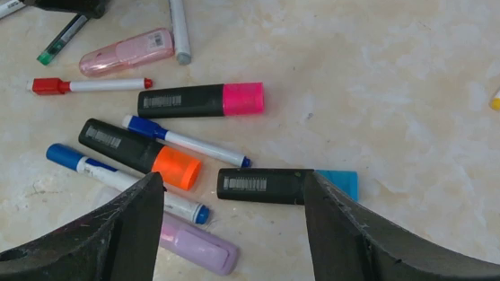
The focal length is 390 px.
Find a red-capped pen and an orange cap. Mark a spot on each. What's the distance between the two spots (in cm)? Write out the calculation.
Red-capped pen: at (47, 86), depth ≈ 33.5 cm
Orange cap: at (176, 166), depth ≈ 30.0 cm
Offset across the image ≈ 13.6 cm
Depth offset = 33.5 − 30.0 = 3.5 cm
Total distance = √(offset across the image² + depth offset²) = √(13.6² + 3.5²) = 14.0 cm
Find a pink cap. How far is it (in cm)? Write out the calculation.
Location: (242, 94)
Opposite edges: (222, 100), (263, 98)
Apparent span = √((263 − 222)² + (100 − 98)²) = 41 px
True span ≈ 3.2 cm
Depth = focal length × true span / apparent span = 390 × 3.2 / 41 = 30.4 cm
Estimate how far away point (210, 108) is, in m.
0.312
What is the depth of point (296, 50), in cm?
33.7
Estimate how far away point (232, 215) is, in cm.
30.1
